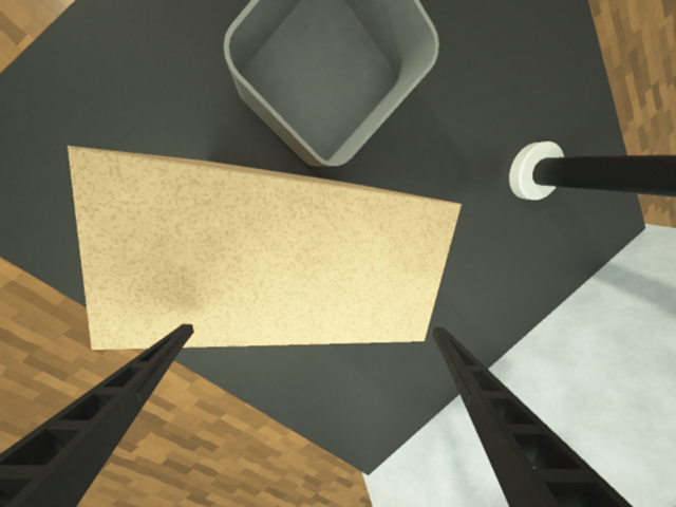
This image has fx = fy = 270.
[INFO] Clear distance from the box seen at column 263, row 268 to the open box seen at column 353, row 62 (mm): 14
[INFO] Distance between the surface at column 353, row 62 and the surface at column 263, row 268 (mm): 317
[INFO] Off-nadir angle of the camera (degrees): 23
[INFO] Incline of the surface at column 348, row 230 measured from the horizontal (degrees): 0
